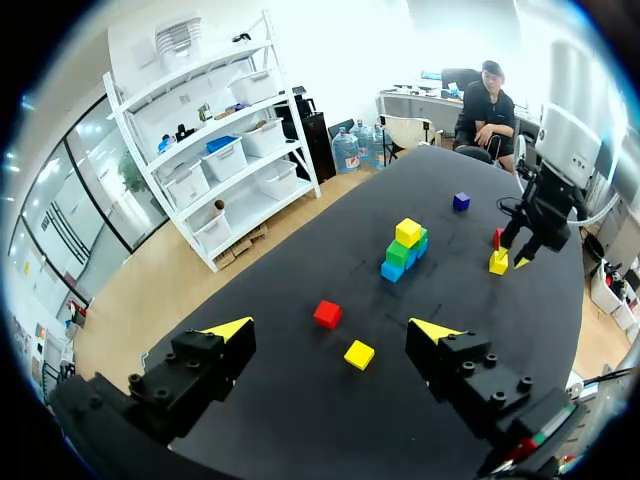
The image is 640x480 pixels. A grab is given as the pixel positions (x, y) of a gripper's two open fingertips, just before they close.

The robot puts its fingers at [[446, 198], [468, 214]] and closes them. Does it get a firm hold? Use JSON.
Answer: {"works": true}

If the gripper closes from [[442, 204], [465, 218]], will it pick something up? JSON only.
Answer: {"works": false, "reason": "misses"}

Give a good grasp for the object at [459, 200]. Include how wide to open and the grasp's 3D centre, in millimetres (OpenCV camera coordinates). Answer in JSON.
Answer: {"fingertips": [[451, 198], [473, 211]], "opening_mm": 69, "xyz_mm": [327, -99, 438]}

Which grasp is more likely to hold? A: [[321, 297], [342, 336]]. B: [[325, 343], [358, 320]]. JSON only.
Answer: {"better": "A", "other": "misses"}

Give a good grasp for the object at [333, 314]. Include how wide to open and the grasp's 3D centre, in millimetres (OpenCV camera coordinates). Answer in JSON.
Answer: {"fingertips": [[306, 320], [353, 313]], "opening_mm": 76, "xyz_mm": [0, 116, 322]}

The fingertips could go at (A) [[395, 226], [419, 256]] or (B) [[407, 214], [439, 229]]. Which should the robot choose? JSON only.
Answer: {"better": "A", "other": "misses"}

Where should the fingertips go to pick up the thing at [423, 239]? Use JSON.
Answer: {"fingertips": [[387, 233], [429, 245]]}

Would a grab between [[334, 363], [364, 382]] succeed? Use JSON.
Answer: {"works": false, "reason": "slips"}

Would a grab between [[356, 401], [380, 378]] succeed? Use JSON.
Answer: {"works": false, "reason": "misses"}

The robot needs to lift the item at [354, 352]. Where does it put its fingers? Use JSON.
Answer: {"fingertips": [[345, 349], [376, 366]]}

